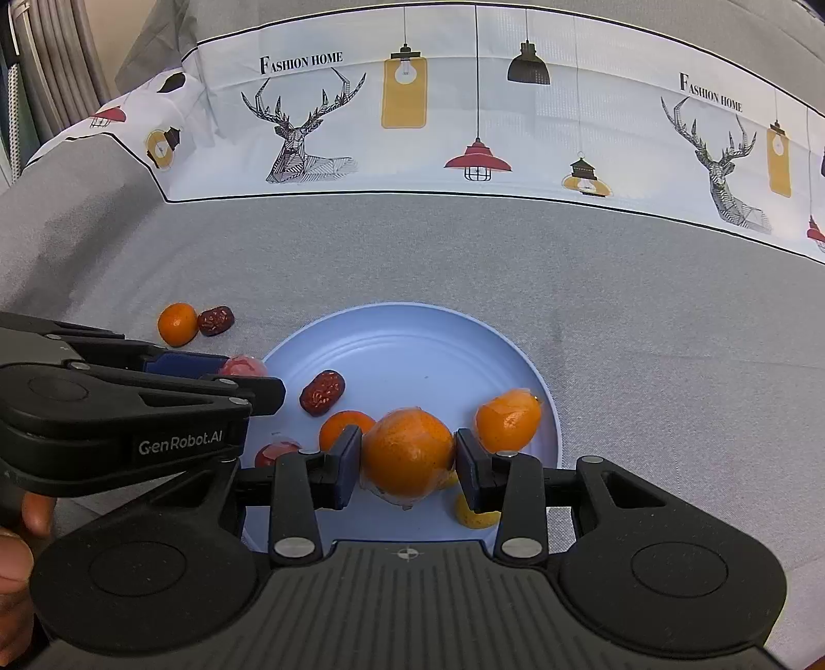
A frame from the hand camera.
So how long's the red date near (323, 392) in cm?
Answer:
3.3 cm
Teleop here, how wide is the red date near (323, 392) so I can set the jaws in cm?
Answer:
2.2 cm
What's the camera depth reading for the wrapped orange near (407, 451) in cm?
Answer:
12.9 cm
distance from camera to the red date near (323, 392) in cm?
Answer:
24.3 cm
